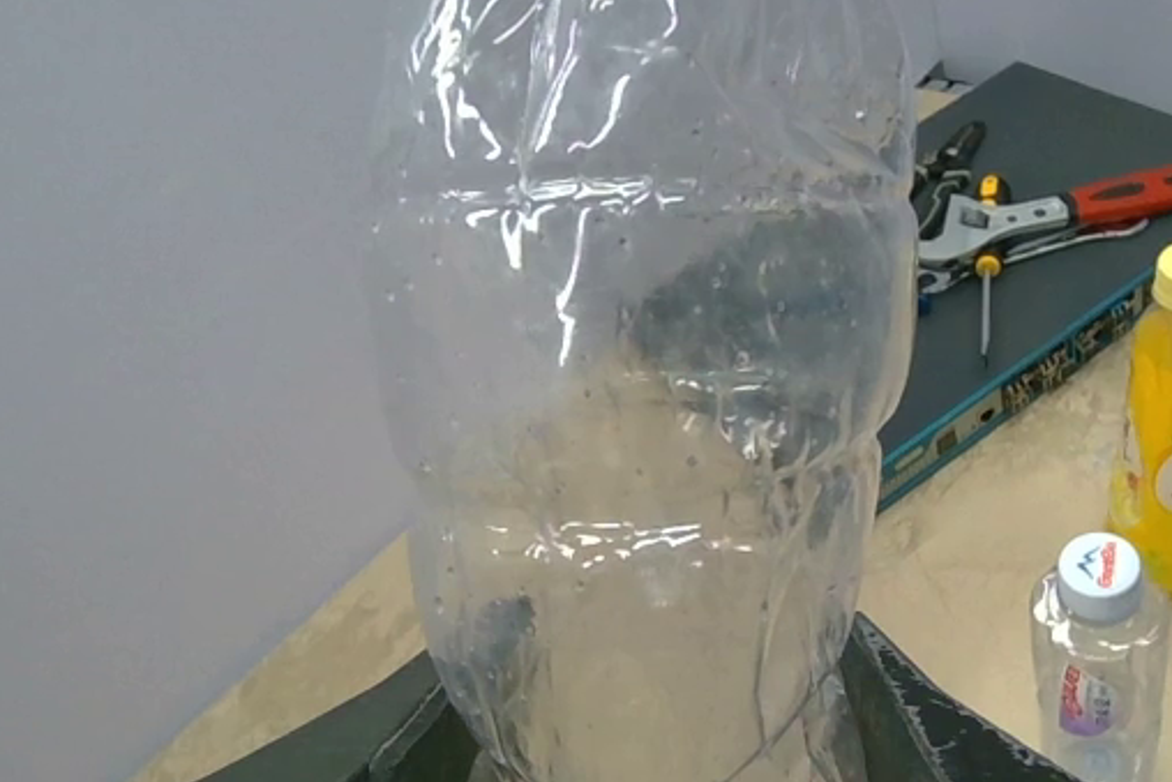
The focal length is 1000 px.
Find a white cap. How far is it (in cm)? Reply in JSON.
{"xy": [1099, 564], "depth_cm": 39.3}
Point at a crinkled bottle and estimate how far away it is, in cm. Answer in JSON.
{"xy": [644, 296], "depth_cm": 8.4}
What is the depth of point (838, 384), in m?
0.092
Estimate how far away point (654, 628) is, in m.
0.090
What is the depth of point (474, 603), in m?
0.092
